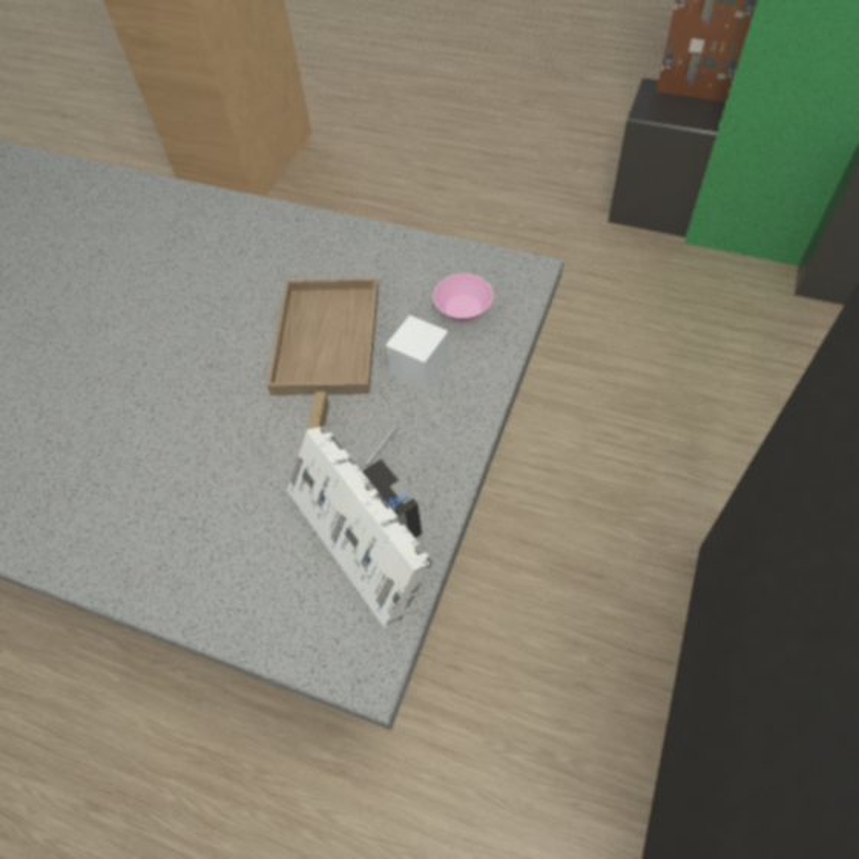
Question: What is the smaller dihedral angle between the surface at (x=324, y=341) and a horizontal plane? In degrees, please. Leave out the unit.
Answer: 0

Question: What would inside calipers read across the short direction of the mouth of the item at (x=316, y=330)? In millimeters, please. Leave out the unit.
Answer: 106

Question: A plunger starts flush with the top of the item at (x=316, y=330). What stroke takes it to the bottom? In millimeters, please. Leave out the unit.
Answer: 15

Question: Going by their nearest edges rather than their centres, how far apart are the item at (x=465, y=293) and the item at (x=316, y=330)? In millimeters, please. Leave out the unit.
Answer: 70

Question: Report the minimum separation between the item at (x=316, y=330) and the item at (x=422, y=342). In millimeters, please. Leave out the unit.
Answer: 22

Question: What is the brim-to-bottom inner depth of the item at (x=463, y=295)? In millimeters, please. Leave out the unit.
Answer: 22

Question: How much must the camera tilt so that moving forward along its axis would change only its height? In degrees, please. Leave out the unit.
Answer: 34

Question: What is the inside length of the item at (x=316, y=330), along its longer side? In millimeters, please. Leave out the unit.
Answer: 156

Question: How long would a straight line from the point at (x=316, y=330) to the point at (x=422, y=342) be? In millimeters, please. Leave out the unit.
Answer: 152

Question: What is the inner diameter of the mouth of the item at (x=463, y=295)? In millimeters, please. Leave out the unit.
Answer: 68

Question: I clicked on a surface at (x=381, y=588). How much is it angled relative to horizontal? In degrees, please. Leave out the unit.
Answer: 61

